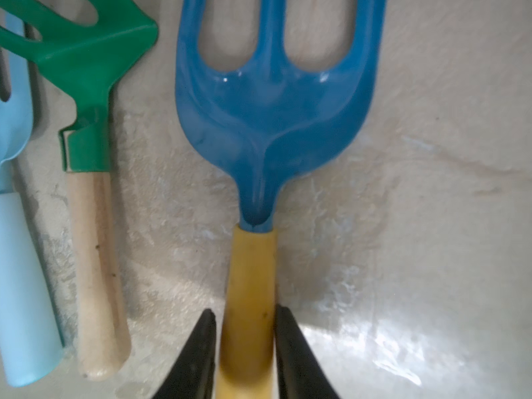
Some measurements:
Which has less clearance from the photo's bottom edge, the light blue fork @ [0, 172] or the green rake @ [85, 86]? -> the light blue fork
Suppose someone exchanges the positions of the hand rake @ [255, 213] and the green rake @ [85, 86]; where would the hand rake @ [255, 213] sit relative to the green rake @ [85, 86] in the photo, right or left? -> left
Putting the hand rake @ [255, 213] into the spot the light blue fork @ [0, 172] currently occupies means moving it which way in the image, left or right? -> left
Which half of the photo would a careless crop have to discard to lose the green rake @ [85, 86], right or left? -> left
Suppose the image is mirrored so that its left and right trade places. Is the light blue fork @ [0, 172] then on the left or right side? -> right
